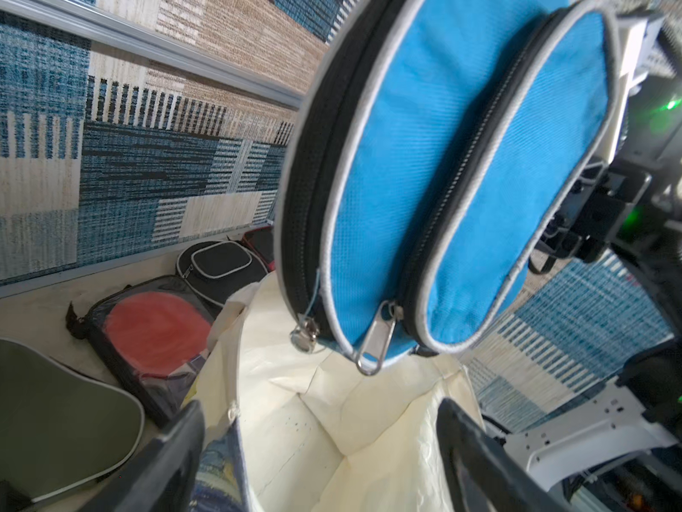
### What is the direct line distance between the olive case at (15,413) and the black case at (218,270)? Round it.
34 cm

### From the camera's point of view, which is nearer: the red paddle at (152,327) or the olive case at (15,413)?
The olive case

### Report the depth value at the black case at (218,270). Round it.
60 cm

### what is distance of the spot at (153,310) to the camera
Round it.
48 cm

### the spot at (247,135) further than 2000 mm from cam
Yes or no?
No

